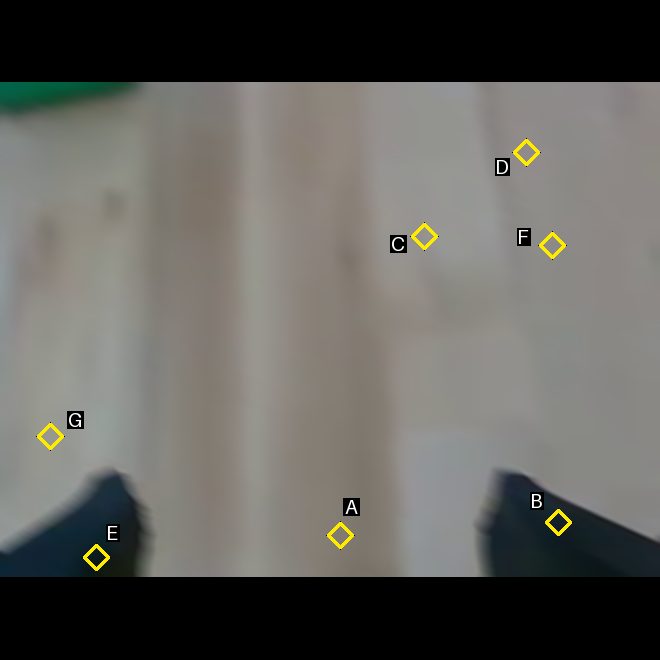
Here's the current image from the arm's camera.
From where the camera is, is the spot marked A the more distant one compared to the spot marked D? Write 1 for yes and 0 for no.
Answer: 0
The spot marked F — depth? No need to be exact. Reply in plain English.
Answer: Estimated at 255 mm.
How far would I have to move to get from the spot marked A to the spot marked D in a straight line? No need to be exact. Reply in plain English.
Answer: Straight line: 148 mm.
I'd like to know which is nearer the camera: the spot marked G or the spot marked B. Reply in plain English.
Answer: The spot marked B is closer to the camera.
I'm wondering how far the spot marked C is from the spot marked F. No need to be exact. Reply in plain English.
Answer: They're about 41 mm apart.
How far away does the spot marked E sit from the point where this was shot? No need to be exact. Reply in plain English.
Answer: Estimated at 76 mm.
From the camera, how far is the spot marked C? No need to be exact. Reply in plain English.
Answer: Depth: 260 mm.
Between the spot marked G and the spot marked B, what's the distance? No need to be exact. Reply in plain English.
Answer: Estimated: 187 mm.
